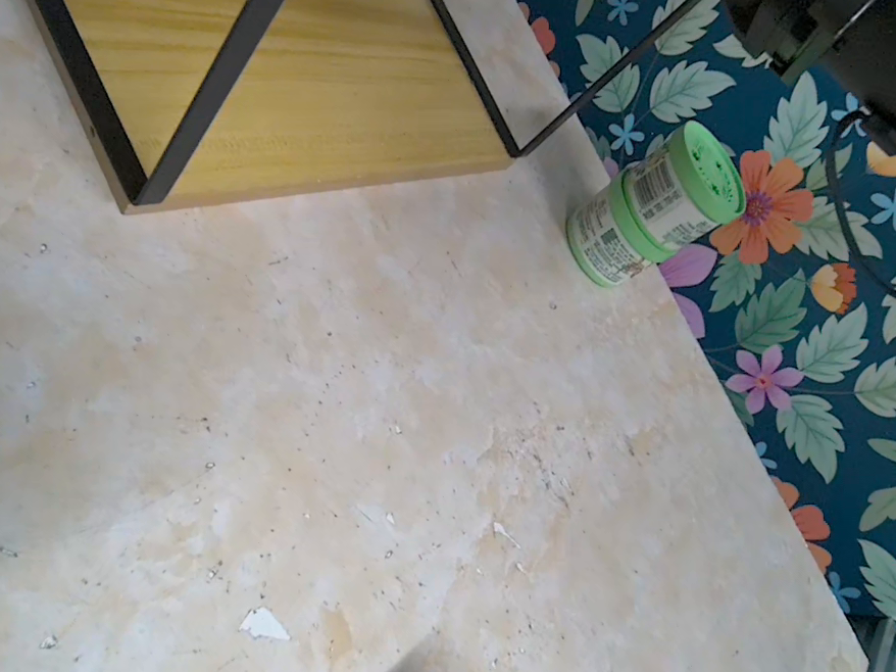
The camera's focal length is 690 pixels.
Is the small pale-green jar too wide to fit between gripper fingers opened all the way to 0.06 meters?
(A) Yes
(B) No
Answer: A
Does the small pale-green jar need to be pushed right or left to be horizontally centred in the photo?
(A) left
(B) right
Answer: A
